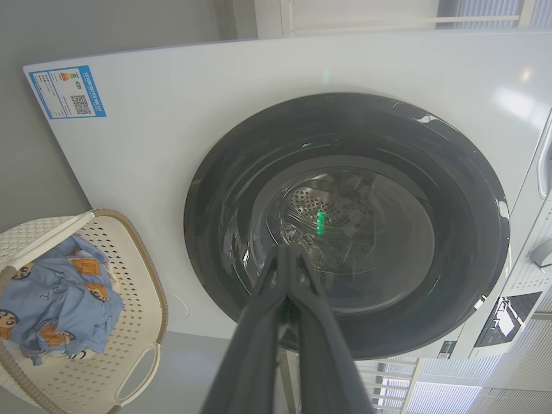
**Question:** Is the distance from the camera to the point at <487, 198> smaller than the distance from the camera to the point at <97, 190>?
**Answer:** Yes.

**Question:** Say the depth of the point at <517, 117>.
**Answer:** Roughly 0.292 m.

**Question:** Does the point at <160, 296> or the point at <460, 380> sit farther from the camera?
**Answer:** The point at <460, 380>.

**Question:** Distance of the point at <110, 252> from the lens?
**Answer:** Roughly 0.482 m.

**Question:** please estimate depth for the point at <148, 356>
**Answer:** Roughly 0.500 m.

**Question:** Straight-line distance, the point at <460, 380> to the point at <97, 190>?
**Answer:** Roughly 2.379 m.

**Question:** how far is the point at <148, 356> from the point at <517, 117> in real life
**Answer:** Roughly 0.637 m.

